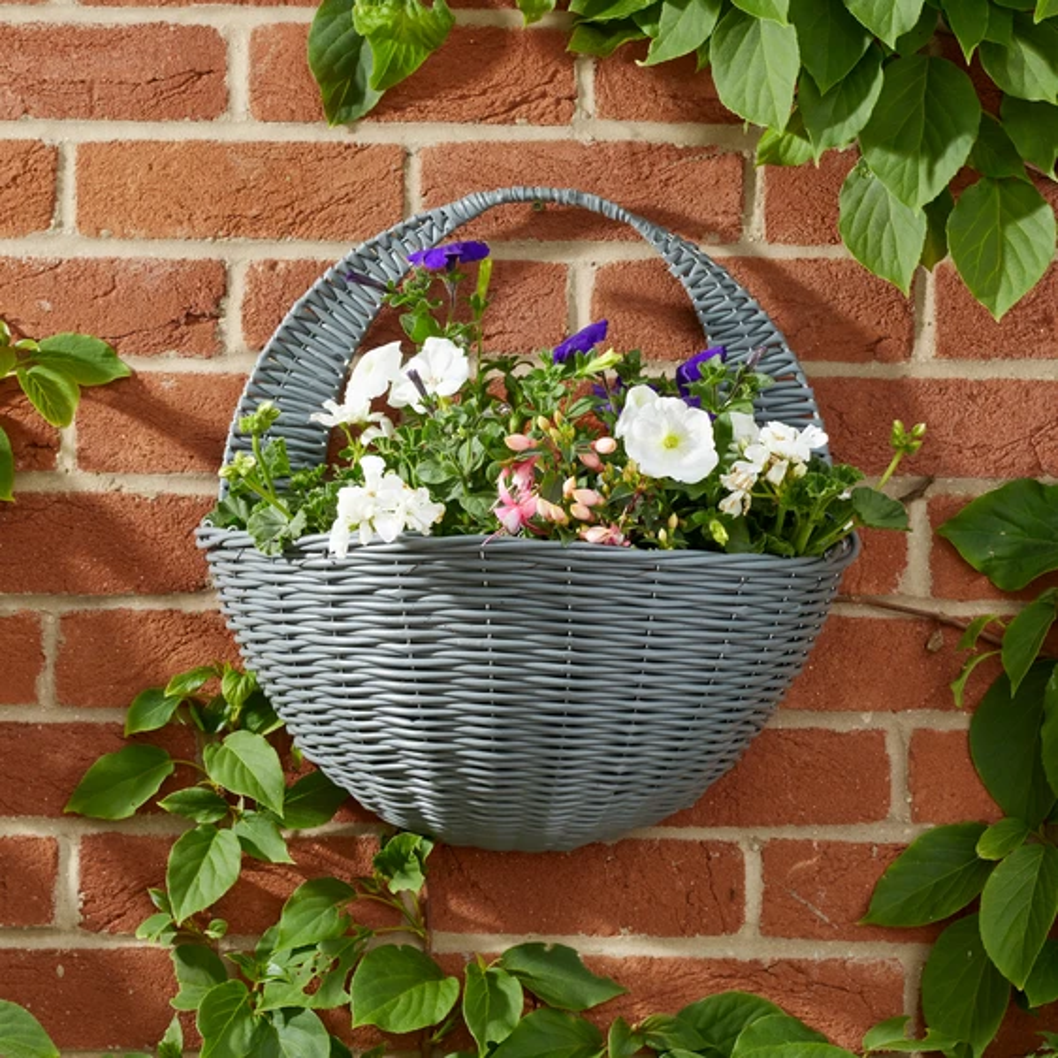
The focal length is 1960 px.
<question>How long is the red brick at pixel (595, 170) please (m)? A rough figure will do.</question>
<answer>about 0.21 m</answer>
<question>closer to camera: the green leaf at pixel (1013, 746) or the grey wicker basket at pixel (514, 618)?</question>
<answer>the grey wicker basket</answer>
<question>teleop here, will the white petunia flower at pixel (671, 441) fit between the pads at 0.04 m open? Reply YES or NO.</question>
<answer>NO</answer>
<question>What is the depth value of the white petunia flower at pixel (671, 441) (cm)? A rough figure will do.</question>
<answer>about 111 cm</answer>
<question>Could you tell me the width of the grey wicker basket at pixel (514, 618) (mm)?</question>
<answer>about 375 mm</answer>
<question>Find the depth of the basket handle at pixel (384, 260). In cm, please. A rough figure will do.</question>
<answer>about 129 cm</answer>
